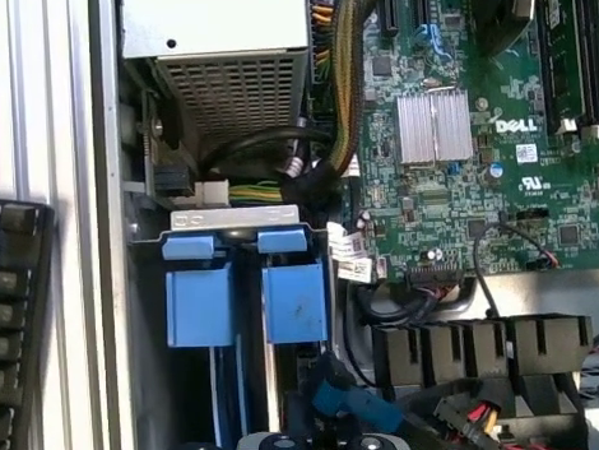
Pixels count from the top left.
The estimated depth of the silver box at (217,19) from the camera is 17.1cm.
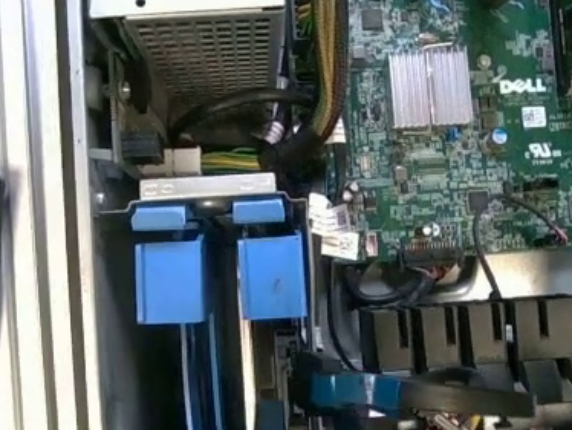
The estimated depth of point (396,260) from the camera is 33.8cm.
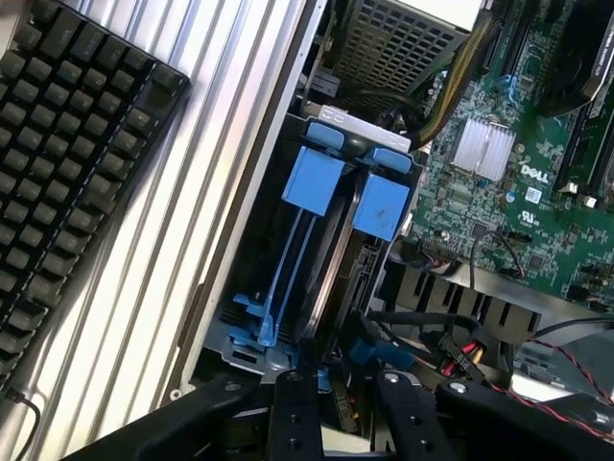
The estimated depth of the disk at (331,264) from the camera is 18.3cm.
